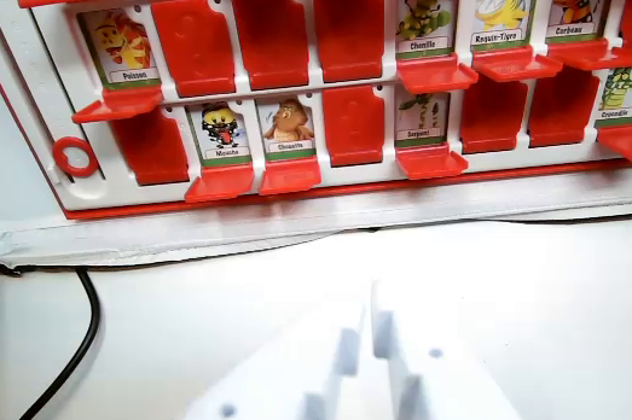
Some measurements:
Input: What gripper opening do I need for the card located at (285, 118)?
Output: ~24 mm
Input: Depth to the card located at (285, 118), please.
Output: ~197 mm
